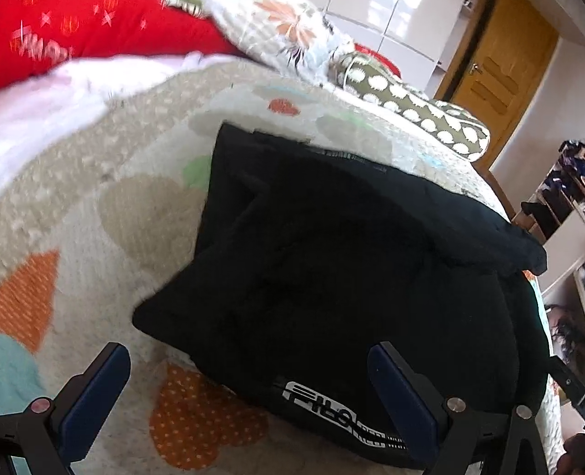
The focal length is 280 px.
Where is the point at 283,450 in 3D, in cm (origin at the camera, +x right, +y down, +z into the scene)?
(0.0, 10.9, 11.6)

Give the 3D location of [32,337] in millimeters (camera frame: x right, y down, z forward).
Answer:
(-144, 54, 101)

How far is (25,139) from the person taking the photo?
20.4 centimetres

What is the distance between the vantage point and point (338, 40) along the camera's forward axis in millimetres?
699

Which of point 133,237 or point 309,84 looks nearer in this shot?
point 133,237

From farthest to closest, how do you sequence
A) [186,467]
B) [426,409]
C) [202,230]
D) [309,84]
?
[309,84], [202,230], [186,467], [426,409]

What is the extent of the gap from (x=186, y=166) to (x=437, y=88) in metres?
2.883

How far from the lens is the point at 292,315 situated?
14.9cm

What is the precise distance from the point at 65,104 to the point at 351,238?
413mm

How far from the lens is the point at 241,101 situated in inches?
14.51

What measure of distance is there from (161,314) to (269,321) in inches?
2.13

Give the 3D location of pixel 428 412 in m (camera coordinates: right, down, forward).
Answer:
(0.042, 0.048, 0.064)

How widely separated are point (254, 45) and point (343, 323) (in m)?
0.587

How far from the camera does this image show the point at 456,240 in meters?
0.257

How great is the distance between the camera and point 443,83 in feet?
7.196

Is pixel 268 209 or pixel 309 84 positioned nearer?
pixel 268 209

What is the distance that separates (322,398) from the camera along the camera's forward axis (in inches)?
4.55

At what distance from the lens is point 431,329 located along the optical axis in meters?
0.184

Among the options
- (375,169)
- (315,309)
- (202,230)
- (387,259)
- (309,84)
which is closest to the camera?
(315,309)

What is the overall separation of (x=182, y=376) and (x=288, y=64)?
59.9 centimetres

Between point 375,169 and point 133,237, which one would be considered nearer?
point 133,237

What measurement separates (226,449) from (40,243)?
18.3 centimetres

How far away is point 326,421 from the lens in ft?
0.362
